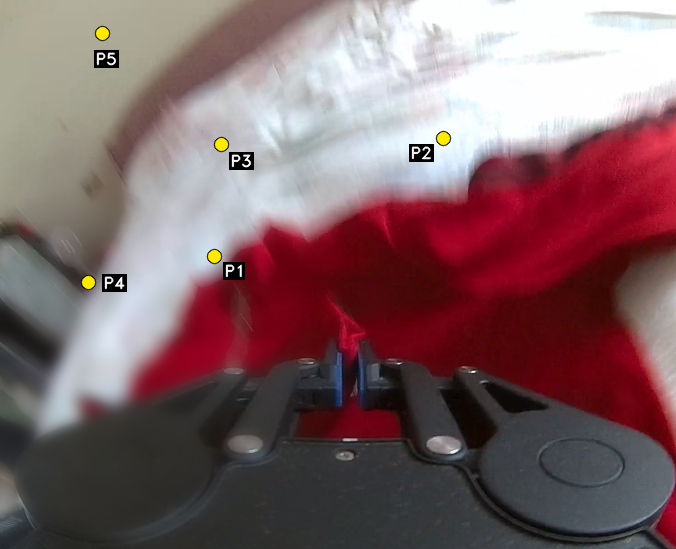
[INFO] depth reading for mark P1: 15.6 inches
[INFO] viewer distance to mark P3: 36.7 inches
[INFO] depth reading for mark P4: 69.2 inches
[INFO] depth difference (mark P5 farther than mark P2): 36.5 inches
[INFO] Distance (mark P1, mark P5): 79.5 inches
